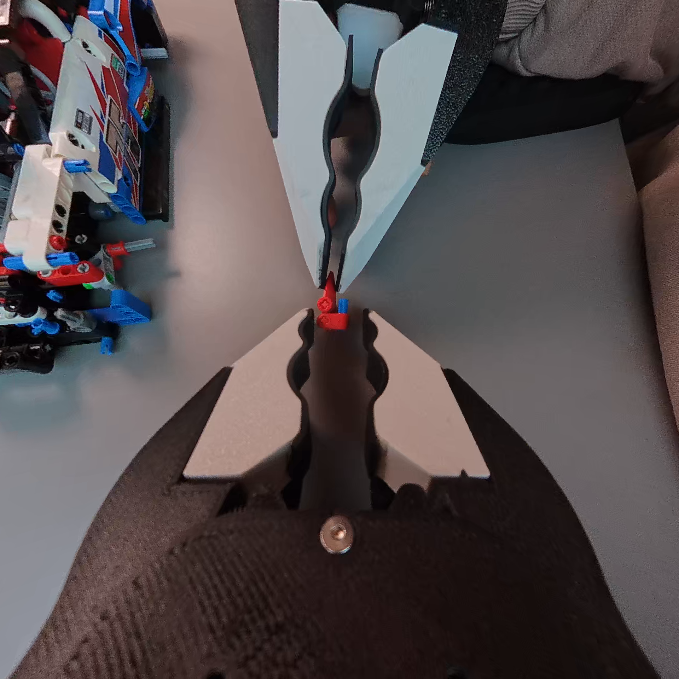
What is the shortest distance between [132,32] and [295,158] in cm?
15.7

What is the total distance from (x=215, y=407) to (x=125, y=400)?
0.10 metres

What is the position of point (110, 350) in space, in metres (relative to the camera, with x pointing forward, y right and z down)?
(0.145, -0.117, 0.006)

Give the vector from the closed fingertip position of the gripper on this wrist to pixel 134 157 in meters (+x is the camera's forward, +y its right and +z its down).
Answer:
(0.015, -0.120, -0.092)

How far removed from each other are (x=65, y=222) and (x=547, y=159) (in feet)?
0.93

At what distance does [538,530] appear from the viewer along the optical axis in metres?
0.05

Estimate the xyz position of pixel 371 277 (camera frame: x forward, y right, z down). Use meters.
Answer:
(0.168, 0.019, -0.037)

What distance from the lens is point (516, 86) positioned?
7.43 inches

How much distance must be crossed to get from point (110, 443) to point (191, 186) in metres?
0.15

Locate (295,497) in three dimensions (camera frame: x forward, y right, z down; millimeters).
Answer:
(132, -20, 73)

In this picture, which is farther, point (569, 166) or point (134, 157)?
point (569, 166)

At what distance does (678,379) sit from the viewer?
13.9 centimetres

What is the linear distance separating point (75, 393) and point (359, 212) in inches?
6.45

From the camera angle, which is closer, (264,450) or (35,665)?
(35,665)

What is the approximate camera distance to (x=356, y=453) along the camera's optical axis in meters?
0.14

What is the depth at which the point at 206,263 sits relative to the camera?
166 millimetres

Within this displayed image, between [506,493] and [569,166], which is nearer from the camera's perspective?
[506,493]

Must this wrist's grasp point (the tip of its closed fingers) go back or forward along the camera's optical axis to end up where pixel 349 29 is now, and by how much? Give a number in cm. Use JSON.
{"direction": "back", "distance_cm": 3.8}

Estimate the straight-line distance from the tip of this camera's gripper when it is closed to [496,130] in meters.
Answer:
0.17

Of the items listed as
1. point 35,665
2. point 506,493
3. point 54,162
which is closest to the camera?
point 35,665

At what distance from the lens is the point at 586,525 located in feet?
0.43

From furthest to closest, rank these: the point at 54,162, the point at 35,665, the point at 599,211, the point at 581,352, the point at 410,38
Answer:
the point at 599,211 > the point at 581,352 > the point at 54,162 > the point at 410,38 > the point at 35,665

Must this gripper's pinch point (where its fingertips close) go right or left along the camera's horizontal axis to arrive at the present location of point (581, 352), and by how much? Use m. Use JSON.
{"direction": "right", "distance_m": 0.134}

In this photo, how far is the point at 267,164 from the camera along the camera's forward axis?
189mm

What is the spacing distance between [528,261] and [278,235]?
0.15 m

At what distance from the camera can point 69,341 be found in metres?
0.14

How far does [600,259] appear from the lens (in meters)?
0.18
